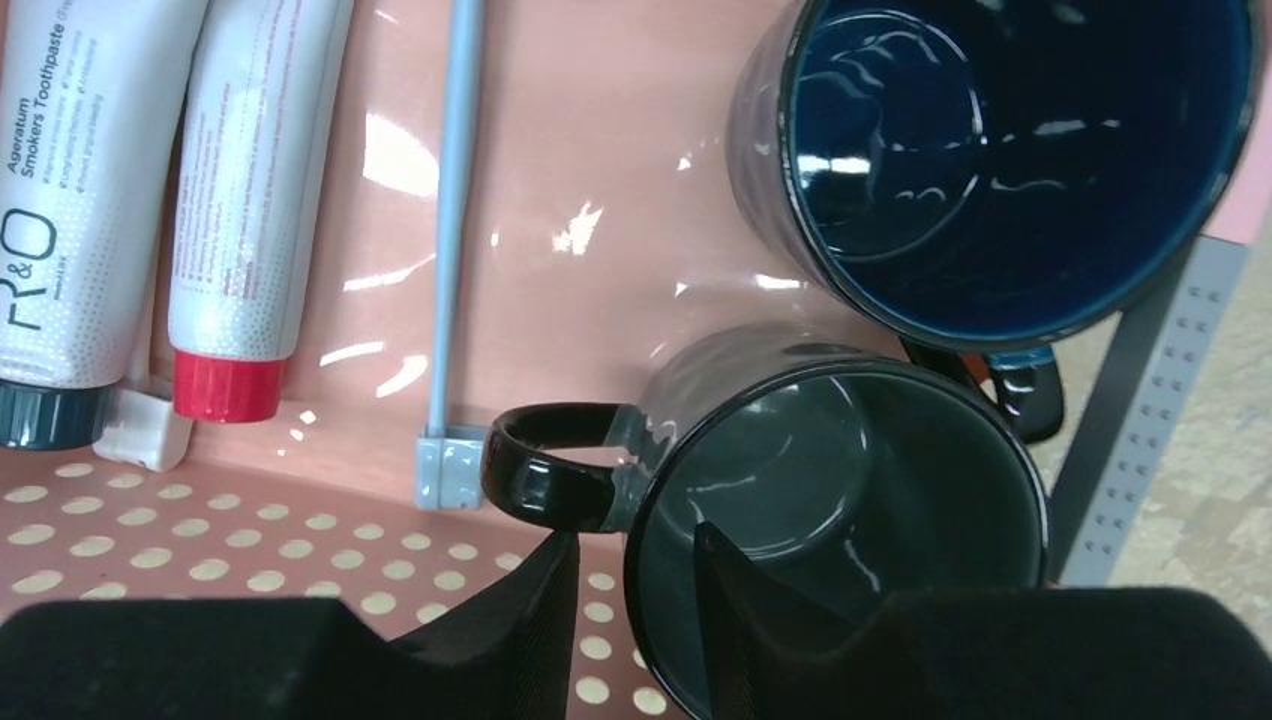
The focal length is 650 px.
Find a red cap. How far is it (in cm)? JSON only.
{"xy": [228, 389], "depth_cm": 18.1}
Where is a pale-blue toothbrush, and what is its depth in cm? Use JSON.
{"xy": [453, 225], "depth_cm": 19.3}
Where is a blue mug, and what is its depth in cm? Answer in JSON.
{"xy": [1019, 150], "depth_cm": 17.0}
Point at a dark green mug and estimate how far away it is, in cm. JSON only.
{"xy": [842, 510], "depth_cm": 19.3}
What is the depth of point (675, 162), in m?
0.199
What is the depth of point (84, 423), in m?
0.177
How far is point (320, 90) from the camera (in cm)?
17.8
